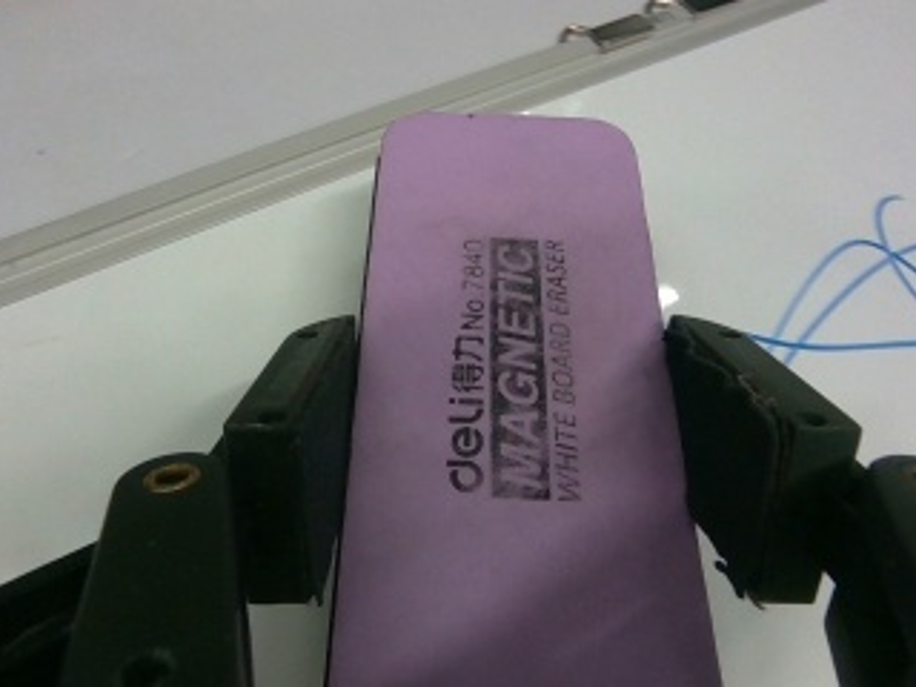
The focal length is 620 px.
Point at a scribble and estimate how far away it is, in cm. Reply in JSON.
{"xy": [897, 261], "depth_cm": 14.5}
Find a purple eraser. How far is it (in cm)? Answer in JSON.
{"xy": [522, 579], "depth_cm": 7.6}
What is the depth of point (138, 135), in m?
0.169
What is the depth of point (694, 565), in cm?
7.8
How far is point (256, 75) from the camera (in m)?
0.181
